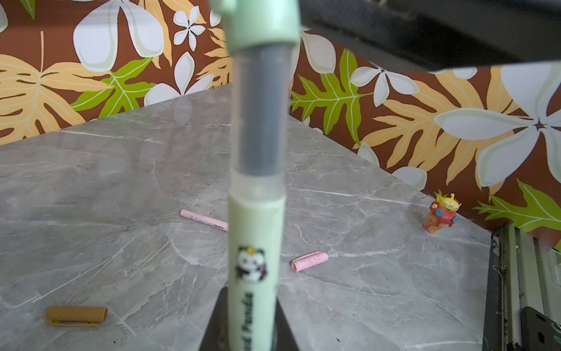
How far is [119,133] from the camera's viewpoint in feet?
1.58

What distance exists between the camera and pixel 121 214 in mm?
360

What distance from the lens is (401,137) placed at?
648 millimetres

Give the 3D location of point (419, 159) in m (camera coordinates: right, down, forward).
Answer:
(0.312, -0.037, 0.648)

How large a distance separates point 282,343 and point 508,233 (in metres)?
0.67

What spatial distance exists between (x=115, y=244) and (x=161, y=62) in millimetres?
414

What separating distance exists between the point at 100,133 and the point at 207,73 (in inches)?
13.26

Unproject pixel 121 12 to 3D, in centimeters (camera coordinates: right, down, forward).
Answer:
(-30.2, -28.9, 43.9)

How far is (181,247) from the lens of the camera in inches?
13.95

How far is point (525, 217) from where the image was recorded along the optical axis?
1.924 ft

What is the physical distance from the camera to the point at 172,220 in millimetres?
380

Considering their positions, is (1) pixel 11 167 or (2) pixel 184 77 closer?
(1) pixel 11 167

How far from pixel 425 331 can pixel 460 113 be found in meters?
0.39

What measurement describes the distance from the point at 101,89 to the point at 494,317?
75.2 centimetres

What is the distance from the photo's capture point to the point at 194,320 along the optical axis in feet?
0.98

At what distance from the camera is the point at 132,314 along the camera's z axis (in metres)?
0.28

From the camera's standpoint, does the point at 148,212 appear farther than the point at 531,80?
No

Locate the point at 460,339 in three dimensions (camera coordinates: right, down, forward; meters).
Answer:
(0.226, 0.195, 0.385)

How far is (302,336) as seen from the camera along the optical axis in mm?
324

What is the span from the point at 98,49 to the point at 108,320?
43.7cm

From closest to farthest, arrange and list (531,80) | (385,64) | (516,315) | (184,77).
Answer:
(385,64) < (516,315) < (531,80) < (184,77)

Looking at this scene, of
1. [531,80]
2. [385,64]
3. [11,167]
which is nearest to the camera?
[385,64]

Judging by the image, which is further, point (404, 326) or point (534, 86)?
point (534, 86)
